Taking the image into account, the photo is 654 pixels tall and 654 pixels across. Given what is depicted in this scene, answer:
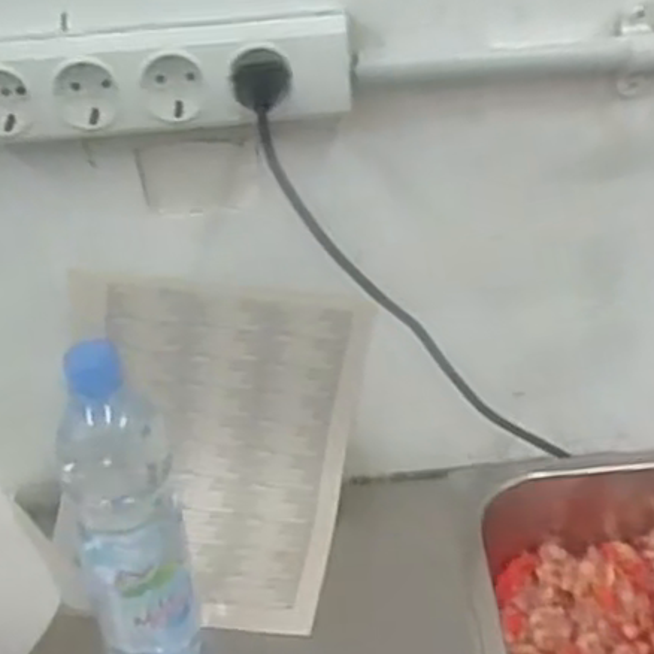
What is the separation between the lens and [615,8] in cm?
61.2

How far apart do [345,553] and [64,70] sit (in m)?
0.429

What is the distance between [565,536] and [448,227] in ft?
0.727

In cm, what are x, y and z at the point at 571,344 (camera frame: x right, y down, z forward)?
(18.3, 1.3, 75.0)

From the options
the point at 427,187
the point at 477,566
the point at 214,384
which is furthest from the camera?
the point at 214,384

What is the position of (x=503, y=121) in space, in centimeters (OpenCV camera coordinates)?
(11.7, -13.6, 65.4)

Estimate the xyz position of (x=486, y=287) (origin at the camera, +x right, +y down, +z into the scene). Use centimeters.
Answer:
(11.6, -2.9, 72.7)

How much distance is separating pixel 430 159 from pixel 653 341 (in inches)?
9.34

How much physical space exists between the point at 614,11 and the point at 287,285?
0.920ft

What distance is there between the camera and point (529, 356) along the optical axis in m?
0.759

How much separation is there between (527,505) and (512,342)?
15.4 cm

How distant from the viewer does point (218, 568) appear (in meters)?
0.739

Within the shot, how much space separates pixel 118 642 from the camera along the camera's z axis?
64.9 centimetres

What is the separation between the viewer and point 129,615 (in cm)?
62.4

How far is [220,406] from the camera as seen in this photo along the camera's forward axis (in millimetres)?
769

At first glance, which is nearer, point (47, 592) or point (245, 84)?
point (245, 84)

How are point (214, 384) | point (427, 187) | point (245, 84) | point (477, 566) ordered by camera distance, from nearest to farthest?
point (477, 566), point (245, 84), point (427, 187), point (214, 384)

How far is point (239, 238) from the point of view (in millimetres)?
673

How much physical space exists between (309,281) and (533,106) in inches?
7.54

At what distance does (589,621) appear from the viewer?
540 mm

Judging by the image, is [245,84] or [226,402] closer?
[245,84]

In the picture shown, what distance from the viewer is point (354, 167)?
25.85 inches

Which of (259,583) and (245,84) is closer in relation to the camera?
(245,84)
